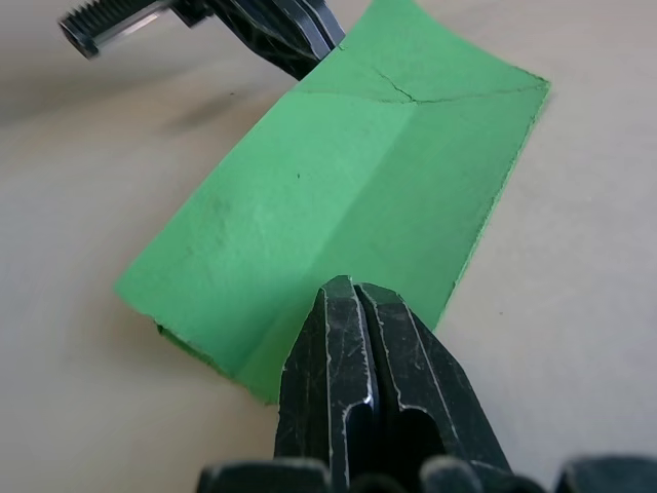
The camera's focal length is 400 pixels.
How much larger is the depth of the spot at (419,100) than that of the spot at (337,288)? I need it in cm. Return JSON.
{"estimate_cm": 6.1}

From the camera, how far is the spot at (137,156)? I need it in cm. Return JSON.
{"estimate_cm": 16.1}

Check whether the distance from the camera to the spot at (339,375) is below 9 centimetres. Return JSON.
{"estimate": true}

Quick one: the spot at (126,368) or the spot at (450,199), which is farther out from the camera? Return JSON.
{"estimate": "spot at (450,199)"}

